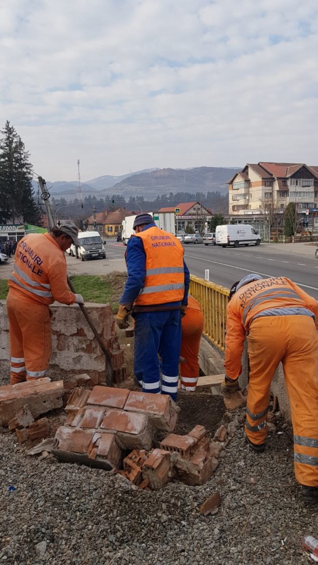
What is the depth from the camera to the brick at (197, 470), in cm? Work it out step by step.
Edges: (171, 462), (218, 462)
Real size across the line of sight ≈ 30.8 cm
Apparent size = 218 − 171 = 47 px
Focal length ≈ 410 px
Distance = focal length × real size ÷ apparent size = 410 × 30.8 ÷ 47 = 268.7 cm
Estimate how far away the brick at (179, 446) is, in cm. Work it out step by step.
Edges: (164, 438), (194, 451)
Real size across the line of sight ≈ 22.6 cm
Apparent size = √((194 − 164)² + (451 − 438)²) = 33 px
Distance = focal length × real size ÷ apparent size = 410 × 22.6 ÷ 33 = 280.8 cm
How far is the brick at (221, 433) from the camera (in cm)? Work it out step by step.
Edges: (223, 425), (215, 441)
Real size across the line of sight ≈ 14.3 cm
Apparent size = √((223 − 215)² + (441 − 425)²) = 18 px
Distance = focal length × real size ÷ apparent size = 410 × 14.3 ÷ 18 = 325.7 cm
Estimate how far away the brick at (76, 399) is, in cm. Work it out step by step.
Edges: (82, 387), (72, 411)
Real size across the line of sight ≈ 21.2 cm
Apparent size = √((82 − 72)² + (411 − 387)²) = 26 px
Distance = focal length × real size ÷ apparent size = 410 × 21.2 ÷ 26 = 334.3 cm
